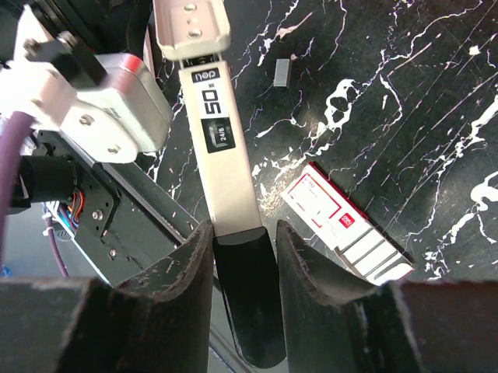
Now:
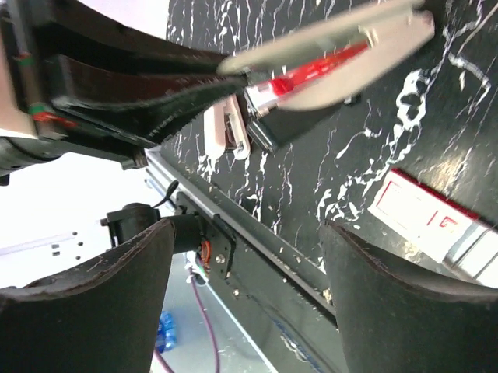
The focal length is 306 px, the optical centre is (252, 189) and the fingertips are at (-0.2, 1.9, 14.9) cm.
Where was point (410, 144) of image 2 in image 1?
[329, 143]
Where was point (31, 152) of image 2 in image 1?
out of view
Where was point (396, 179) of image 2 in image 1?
[312, 172]
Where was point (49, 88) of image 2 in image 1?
out of view
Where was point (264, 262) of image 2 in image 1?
[153, 225]
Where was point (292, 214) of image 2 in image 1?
[196, 182]
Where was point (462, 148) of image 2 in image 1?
[370, 158]
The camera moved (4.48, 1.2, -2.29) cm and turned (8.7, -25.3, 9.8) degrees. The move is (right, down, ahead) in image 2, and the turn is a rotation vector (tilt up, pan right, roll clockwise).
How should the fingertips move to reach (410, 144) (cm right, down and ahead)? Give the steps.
In image 1: (329, 143)
Lens distortion: small
Without the rotation = (329, 143) rotated by (-8.7, 25.3, -9.8) degrees = (492, 156)
Disparity in x = 492 - 410 = 82 px
Pixels from centre = 492 - 252 = 240 px
Depth = (focal length × move right - pixels from centre × move ahead) / disparity = (306 × 4.48 - 240 × (-2.29)) / 82 = (1370.88 - (-549.6)) / 82 = 1920.48 / 82 = 23.4 cm
Right of the camera = (x - centre x) × depth / focal length = (410 - 252) × 23.4 / 306 = 12.1 cm
Down from the camera = (y - centre y) × depth / focal length = (144 - 189) × 23.4 / 306 = -3.4 cm
Offset = (right, down, depth) - fingertips = (12.1, -3.4, 23.4) - (-0.2, 1.9, 14.9) = (12.3, -5.3, 8.5) cm
Is that point where the fingertips would close? no
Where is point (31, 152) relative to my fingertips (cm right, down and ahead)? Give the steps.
In image 1: out of view, so can't triangulate
Depth ≈ 18.0 cm
Right of the camera ≈ -13.2 cm
Down from the camera ≈ -2.2 cm
Offset = (right, down, depth) - fingertips = (-13.2, -2.2, 18.0) - (-0.2, 1.9, 14.9) = (-13.0, -4.1, 3.1) cm
Is that point where the fingertips would close? no
